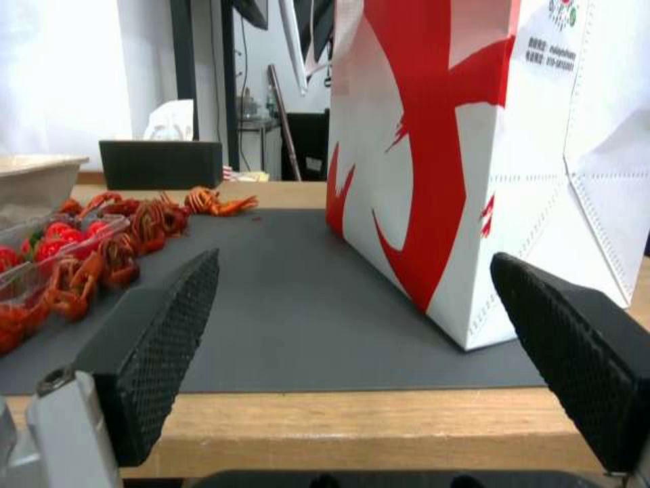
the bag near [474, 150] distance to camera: 22.0 centimeters
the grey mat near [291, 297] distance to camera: 31.0 centimeters
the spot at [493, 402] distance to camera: 20.0 centimeters
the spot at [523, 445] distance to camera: 17.8 centimeters
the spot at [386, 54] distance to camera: 29.8 centimeters
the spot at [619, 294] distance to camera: 29.0 centimeters
